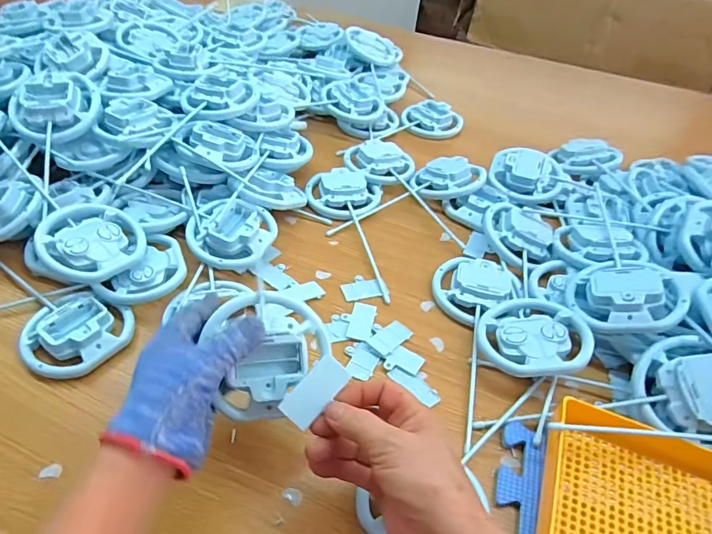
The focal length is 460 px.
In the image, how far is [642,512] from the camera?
14.80 inches

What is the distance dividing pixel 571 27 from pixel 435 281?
4.503 ft

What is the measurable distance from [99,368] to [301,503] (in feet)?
0.778

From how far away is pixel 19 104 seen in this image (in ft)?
1.837

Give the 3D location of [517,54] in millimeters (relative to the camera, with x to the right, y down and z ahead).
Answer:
(547, -720, 1698)

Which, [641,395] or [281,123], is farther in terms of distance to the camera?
[281,123]

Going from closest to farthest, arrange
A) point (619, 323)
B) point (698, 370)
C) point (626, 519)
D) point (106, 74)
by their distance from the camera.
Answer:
point (626, 519) → point (698, 370) → point (619, 323) → point (106, 74)

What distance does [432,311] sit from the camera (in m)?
0.534

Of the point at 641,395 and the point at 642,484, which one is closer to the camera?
the point at 642,484

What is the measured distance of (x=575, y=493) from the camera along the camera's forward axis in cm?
37.9

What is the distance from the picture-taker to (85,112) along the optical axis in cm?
57.0

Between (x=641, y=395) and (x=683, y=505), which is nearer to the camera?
(x=683, y=505)

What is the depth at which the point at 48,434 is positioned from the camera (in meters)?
0.377

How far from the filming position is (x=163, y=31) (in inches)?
33.18

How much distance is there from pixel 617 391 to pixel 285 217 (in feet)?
1.433

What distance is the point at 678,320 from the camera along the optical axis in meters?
0.464

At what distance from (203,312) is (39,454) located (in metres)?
0.195

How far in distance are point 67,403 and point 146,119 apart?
36.8 cm

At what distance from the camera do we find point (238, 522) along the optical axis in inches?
13.56

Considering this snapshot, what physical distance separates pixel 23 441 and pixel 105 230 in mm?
227

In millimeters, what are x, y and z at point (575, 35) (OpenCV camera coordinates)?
(674, -710, 1554)

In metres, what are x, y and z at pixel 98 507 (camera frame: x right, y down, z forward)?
(-0.153, 0.143, 0.255)

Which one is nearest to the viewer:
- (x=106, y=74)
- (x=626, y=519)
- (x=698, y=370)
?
(x=626, y=519)
